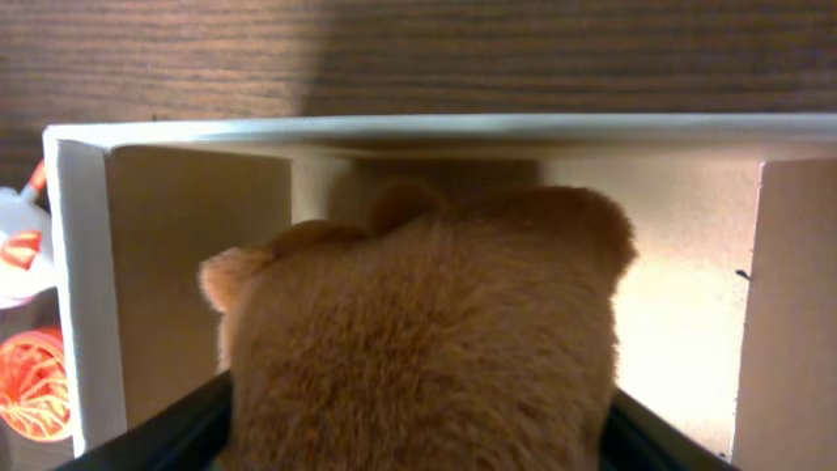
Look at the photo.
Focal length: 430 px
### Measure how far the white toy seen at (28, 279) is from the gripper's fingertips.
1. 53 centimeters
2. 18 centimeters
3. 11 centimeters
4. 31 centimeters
2

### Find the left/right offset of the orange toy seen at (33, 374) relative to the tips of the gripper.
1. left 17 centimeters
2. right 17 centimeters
1

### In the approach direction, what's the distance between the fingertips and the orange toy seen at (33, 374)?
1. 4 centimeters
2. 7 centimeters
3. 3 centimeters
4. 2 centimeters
2

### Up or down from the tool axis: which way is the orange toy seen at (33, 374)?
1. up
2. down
2

